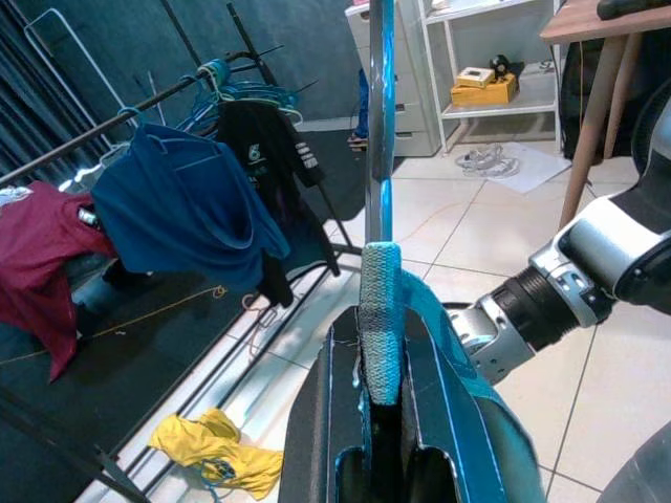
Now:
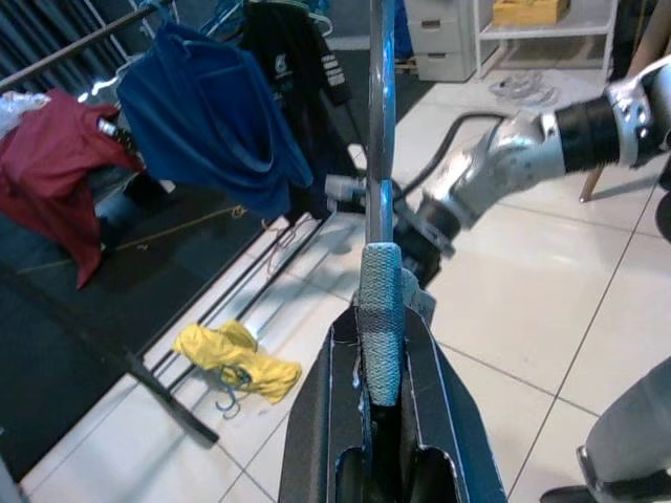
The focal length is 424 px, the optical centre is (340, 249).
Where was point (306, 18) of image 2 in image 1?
[278, 112]
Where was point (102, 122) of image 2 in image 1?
[82, 211]
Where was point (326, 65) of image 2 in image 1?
[299, 151]
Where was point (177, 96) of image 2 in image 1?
[155, 188]
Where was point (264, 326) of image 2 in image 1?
[247, 412]
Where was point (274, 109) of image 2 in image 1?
[250, 190]
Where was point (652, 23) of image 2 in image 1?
[590, 106]
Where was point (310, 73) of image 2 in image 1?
[283, 159]
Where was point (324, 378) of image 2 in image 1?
on the gripper
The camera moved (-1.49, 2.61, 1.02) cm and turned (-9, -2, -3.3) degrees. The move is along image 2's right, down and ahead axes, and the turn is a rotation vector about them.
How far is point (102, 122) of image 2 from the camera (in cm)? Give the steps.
In image 1: (82, 211)
Lens distortion: small
Corrected for the turn = (82, 211) rotated by (9, 2, 3.3) degrees = (99, 129)
Parallax in y = 129 - 122 = 7 px, too small to triangulate
Depth: about 148.9 cm
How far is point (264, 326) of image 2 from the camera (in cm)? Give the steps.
In image 1: (247, 412)
Lens distortion: small
Corrected for the turn = (247, 412) rotated by (9, 2, 3.3) degrees = (259, 334)
Parallax in y = 334 - 326 = 8 px, too small to triangulate
Depth: about 116.6 cm
